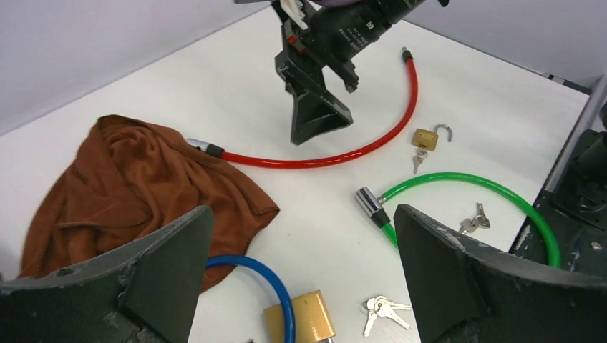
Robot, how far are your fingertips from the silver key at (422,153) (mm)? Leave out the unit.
391
